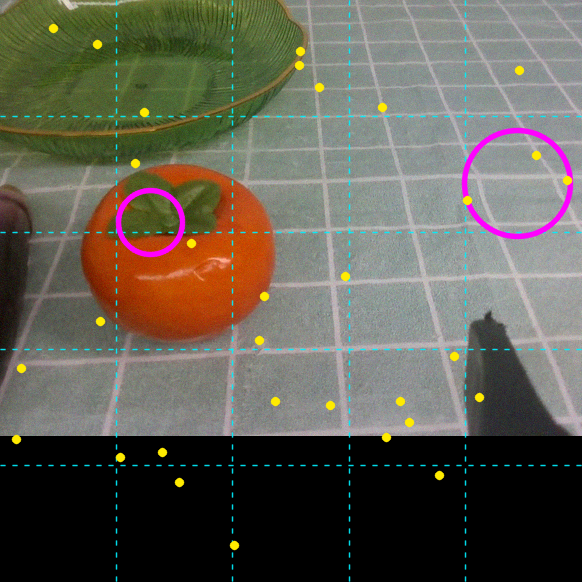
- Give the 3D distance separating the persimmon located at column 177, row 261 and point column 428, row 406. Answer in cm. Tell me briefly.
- Approximately 12.3 centimeters.
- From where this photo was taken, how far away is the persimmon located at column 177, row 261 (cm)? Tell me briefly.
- The depth is 22.1 centimeters.
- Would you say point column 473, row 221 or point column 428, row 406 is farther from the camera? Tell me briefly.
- Point column 473, row 221 sits farther back.
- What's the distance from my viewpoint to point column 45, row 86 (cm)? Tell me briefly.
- About 43.7 centimeters.
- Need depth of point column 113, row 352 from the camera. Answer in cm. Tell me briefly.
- About 25.9 centimeters.
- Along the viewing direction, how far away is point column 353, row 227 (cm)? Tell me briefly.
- I'd say 31.4 centimeters.
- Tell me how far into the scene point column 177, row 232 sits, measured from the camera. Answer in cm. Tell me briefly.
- I'd estimate 23.1 centimeters.
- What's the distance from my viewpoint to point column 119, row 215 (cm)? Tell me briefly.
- Depth: 23.7 centimeters.
